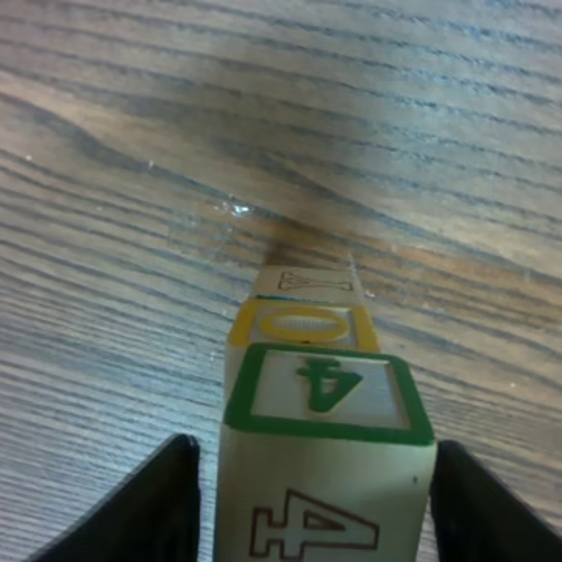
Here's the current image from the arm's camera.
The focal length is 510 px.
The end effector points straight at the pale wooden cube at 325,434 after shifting 0.0 cm left and 2.1 cm up.
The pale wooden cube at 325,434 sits 7.2 cm from the camera.
